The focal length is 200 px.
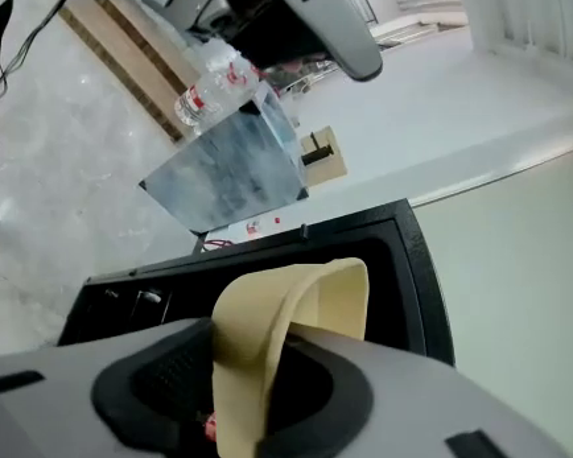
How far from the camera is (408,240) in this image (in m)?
0.18

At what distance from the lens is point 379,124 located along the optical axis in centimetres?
109.2

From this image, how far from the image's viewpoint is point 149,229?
0.93m

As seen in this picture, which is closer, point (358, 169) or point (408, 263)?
point (408, 263)

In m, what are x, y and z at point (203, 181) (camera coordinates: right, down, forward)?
(-0.398, -0.237, 0.900)

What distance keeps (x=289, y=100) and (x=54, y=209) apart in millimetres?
2143

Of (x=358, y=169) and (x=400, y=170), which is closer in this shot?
(x=400, y=170)

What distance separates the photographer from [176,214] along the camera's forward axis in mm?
1089

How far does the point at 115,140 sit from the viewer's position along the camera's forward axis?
0.79m

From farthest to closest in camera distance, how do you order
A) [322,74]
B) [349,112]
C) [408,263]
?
[322,74] → [349,112] → [408,263]

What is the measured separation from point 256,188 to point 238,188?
0.09 metres

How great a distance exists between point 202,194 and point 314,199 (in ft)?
1.88

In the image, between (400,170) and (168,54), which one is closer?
(400,170)

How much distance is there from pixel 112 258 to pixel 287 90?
6.741 feet

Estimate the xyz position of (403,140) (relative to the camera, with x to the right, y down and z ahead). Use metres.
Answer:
(0.598, -0.428, 0.923)

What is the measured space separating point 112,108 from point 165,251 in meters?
0.95

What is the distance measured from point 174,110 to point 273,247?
147.1 centimetres

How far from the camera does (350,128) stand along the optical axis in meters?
1.21

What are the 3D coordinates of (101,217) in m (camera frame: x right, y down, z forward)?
(-0.861, -0.055, 0.678)

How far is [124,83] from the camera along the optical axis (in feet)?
2.78

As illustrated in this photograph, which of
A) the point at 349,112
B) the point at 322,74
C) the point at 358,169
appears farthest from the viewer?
the point at 322,74

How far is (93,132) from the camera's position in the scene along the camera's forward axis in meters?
0.67

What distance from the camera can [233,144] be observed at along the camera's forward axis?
2.472 ft
